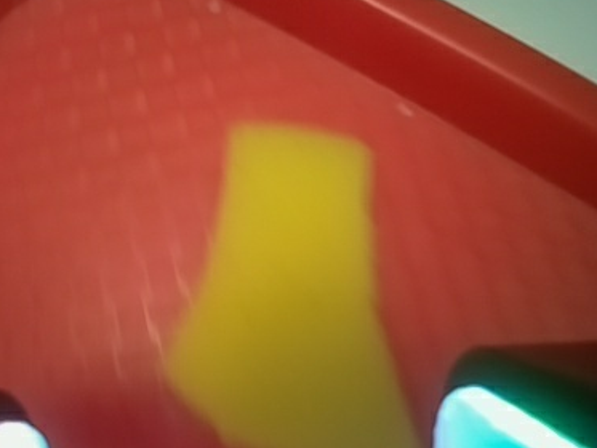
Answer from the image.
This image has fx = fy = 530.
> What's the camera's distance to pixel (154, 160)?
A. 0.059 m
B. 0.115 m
B
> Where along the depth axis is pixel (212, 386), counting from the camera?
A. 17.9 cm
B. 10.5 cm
B
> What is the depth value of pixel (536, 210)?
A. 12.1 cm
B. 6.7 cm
A
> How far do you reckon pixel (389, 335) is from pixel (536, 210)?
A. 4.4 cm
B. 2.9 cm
A
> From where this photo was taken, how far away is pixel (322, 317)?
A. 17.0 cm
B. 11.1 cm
B
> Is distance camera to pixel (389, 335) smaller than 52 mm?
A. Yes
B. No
B
